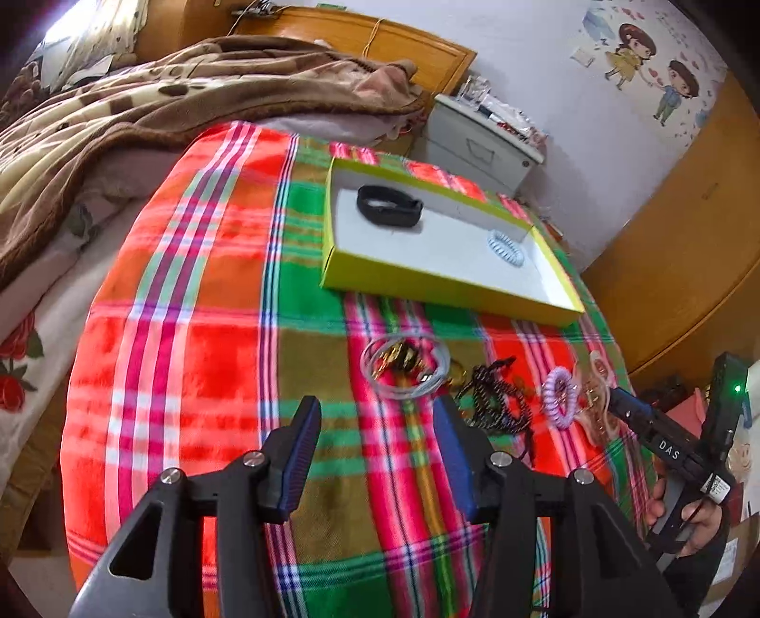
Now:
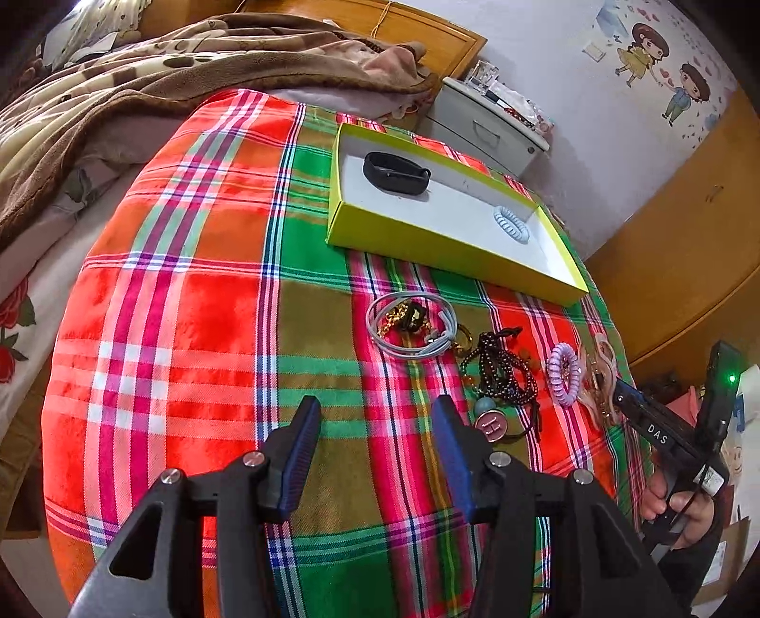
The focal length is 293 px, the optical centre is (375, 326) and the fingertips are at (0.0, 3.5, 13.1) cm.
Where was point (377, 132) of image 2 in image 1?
[369, 165]
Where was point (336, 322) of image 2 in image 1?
[332, 367]
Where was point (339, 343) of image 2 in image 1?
[336, 387]
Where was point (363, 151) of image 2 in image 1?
[356, 184]
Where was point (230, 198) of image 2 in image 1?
[227, 243]
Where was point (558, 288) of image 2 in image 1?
[554, 312]
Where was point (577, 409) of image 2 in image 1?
[574, 430]
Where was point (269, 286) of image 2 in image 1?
[267, 335]
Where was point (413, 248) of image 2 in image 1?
[406, 288]
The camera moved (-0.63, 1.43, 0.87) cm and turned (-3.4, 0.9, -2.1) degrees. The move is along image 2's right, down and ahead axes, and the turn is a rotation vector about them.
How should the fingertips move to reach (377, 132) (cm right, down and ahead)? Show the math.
In image 1: (369, 165)
Lens distortion: too large to triangulate
Depth by eye ≈ 24.6 cm
Right of the camera ≈ 0.2 cm
Down from the camera ≈ -19.4 cm
From the fingertips = (right, down, depth) - fingertips = (0.2, -19.4, 24.6) - (0.0, 3.5, 13.1) = (0.2, -22.9, 11.5) cm
Would closing now pinch that exact spot? no
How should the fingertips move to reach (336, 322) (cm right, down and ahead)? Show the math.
In image 1: (332, 367)
Lens distortion: small
With the camera's turn undone = (332, 367) rotated by (3.4, -0.9, 2.1) degrees = (326, 348)
Shift in y = 348 - 322 = 26 px
Pixels from centre = 348 - 326 = 22 px
Depth = (focal length × move down - pixels from centre × move ahead) / shift = (293 × 1.43 - 22 × 0.87) / 26 = (418.99 - 19.14) / 26 = 399.85 / 26 = 15.4 cm
Right of the camera = (x - centre x) × depth / focal length = (336 - 375) × 15.4 / 293 = -2.0 cm
Down from the camera = (y - centre y) × depth / focal length = (322 - 326) × 15.4 / 293 = -0.2 cm
From the fingertips = (right, down, depth) - fingertips = (-2.0, -0.2, 15.4) - (0.0, 3.5, 13.1) = (-2.0, -3.7, 2.3) cm
Would closing now pinch that exact spot? no
